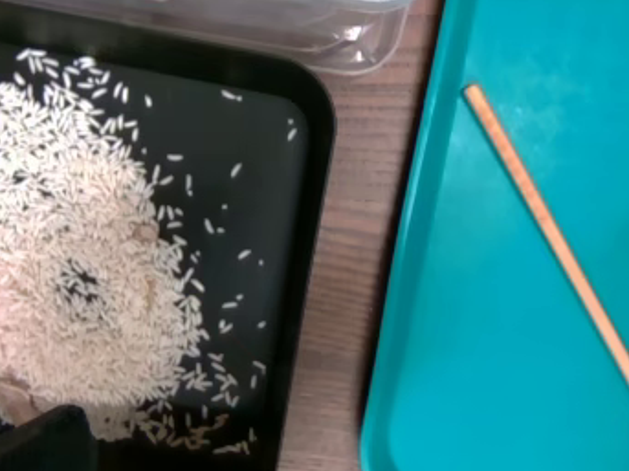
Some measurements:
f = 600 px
From the viewpoint of this photo, the point at (490, 35) is 26.8 cm away.
From the viewpoint of this photo, the point at (312, 198) is 26.7 cm away.
From the viewpoint of this photo, the point at (272, 235) is 27.6 cm away.
From the viewpoint of this photo, the point at (33, 219) is 27.2 cm away.
From the viewpoint of this photo, the point at (404, 182) is 27.7 cm away.
